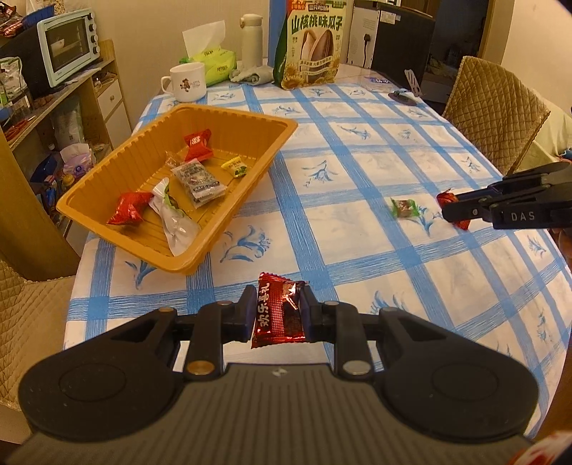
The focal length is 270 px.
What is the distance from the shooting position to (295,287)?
0.506 feet

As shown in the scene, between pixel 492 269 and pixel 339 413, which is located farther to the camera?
pixel 492 269

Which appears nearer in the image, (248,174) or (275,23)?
(248,174)

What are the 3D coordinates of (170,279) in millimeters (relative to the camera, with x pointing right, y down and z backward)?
(-113, 54, -258)

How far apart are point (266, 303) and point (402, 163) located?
376 millimetres

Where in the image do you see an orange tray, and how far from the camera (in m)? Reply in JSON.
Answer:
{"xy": [250, 122], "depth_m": 0.369}

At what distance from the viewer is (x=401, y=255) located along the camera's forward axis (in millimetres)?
287

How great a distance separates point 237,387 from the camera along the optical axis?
0.174 feet

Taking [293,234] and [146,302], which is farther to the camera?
[293,234]

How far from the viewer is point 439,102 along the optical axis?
273.6 centimetres

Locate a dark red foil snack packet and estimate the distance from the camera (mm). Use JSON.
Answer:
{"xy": [277, 318], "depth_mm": 143}

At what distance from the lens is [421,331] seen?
7.3 centimetres

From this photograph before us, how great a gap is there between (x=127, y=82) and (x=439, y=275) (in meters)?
1.52

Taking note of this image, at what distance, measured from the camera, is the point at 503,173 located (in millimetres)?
708

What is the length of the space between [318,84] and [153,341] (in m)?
0.73

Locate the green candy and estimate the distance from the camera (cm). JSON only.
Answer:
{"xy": [404, 207], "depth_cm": 32.3}

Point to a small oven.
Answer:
(68, 47)

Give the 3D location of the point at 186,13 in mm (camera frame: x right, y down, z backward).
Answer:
(-432, -999, -892)

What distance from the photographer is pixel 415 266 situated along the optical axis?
0.28 metres

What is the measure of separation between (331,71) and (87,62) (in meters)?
1.08

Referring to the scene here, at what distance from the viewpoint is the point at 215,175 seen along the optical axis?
0.37 metres
